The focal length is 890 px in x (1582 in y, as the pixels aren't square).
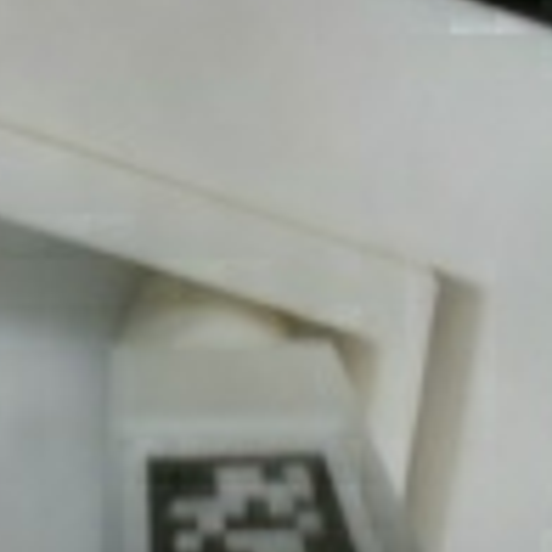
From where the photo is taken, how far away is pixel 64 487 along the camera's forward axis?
0.475ft

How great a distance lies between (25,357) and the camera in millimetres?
141

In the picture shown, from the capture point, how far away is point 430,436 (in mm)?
126

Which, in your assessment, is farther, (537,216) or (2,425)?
(2,425)

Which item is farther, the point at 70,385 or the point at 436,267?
the point at 70,385

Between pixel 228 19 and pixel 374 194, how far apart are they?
0.075 ft

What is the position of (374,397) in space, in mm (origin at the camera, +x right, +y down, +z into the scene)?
(13, 9, 123)

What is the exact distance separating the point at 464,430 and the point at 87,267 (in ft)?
0.196

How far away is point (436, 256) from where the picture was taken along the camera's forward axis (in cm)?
12.0

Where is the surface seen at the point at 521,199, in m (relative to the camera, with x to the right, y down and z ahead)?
(0.032, -0.005, 0.120)

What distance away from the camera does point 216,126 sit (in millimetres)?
113

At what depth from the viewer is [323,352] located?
4.79 inches

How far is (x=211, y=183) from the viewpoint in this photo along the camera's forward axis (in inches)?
4.50

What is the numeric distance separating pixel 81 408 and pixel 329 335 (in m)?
0.045

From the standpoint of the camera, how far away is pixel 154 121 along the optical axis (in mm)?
112

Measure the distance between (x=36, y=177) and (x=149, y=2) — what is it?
19 millimetres

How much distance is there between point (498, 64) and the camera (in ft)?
0.386

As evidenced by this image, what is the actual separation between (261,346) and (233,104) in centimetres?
1.8

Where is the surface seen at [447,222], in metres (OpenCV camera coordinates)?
(0.022, -0.004, 0.119)
